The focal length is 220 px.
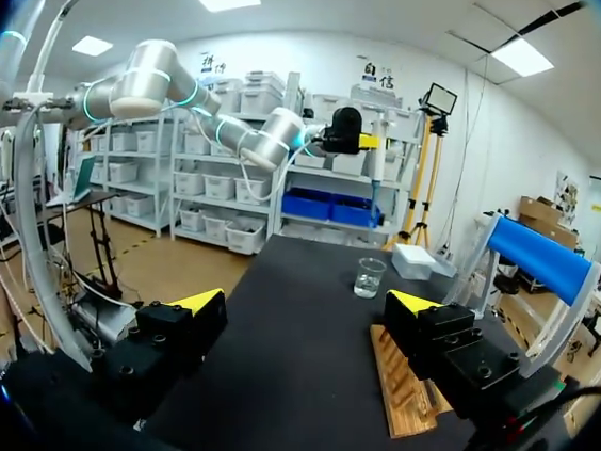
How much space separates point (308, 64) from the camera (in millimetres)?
2045

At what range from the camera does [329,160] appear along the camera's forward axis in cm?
184.3

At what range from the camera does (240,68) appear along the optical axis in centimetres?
213.3

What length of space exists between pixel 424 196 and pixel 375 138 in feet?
7.41

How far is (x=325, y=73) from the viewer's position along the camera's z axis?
2054mm

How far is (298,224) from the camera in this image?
7.468 feet

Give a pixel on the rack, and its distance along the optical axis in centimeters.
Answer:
[400, 385], 22.8 centimeters

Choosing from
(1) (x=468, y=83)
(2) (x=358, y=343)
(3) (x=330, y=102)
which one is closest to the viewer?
(2) (x=358, y=343)

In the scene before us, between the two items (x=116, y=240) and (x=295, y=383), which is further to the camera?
(x=116, y=240)

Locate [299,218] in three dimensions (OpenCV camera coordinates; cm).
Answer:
(-0.5, -6.5, 195.5)

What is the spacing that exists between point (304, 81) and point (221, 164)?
133.6 centimetres

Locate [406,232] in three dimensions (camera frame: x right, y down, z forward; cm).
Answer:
(90.1, 7.1, 177.0)

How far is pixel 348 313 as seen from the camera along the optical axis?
1.485 ft

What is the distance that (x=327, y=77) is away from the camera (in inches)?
81.31

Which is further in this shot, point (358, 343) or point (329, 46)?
point (329, 46)

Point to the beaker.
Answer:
(369, 277)

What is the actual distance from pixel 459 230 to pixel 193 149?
323.5 centimetres

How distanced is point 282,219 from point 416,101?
6.523 ft

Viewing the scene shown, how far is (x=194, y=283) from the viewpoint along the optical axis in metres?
1.64
